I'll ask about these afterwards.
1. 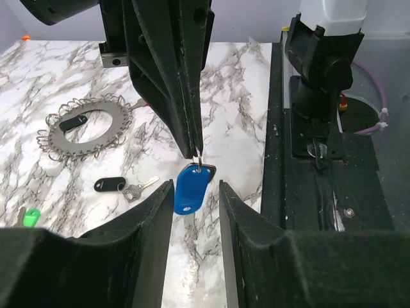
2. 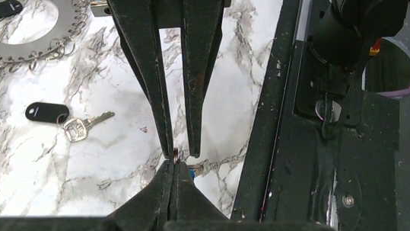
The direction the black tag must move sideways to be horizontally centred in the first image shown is right.
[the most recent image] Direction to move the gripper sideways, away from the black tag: right.
